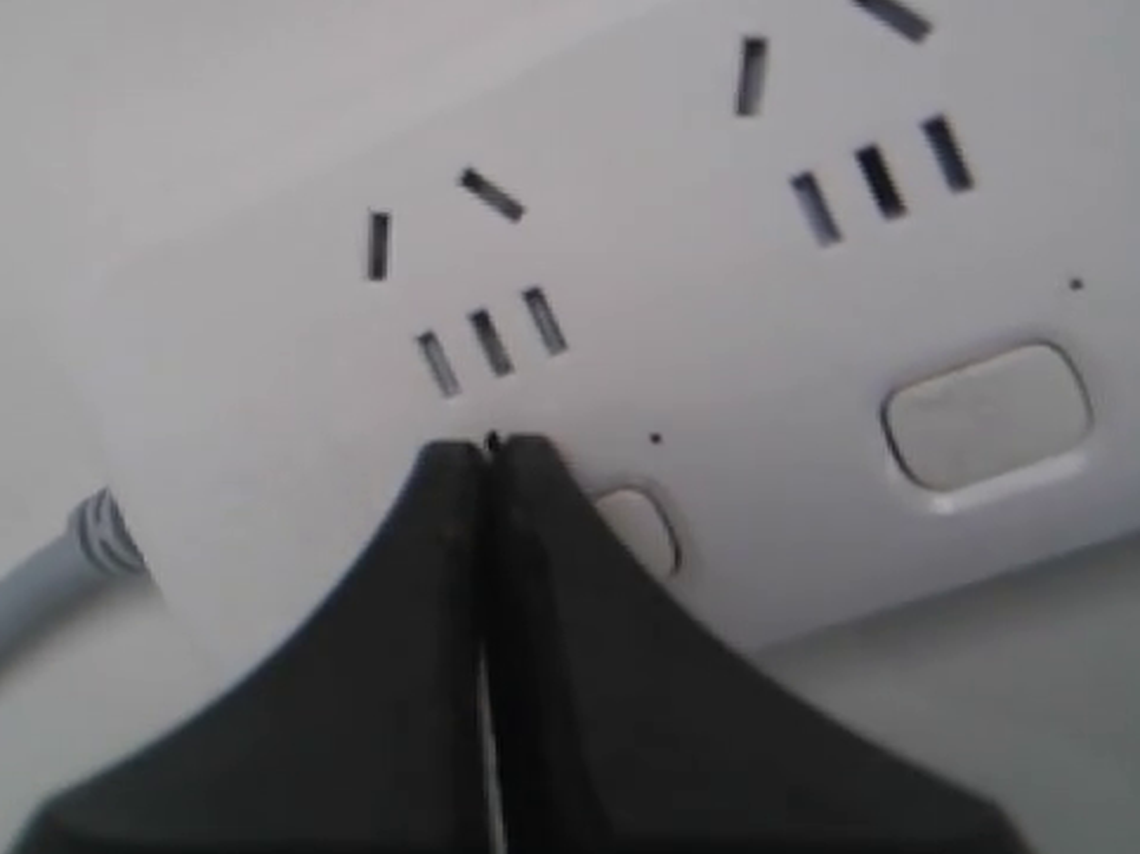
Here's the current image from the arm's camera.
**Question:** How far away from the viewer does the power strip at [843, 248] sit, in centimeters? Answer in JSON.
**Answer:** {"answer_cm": 11.3}

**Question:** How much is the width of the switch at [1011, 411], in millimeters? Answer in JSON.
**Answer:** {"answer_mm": 11}

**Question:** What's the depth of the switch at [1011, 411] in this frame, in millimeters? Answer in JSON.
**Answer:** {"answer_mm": 113}

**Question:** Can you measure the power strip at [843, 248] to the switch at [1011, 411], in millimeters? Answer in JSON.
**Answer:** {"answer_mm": 22}

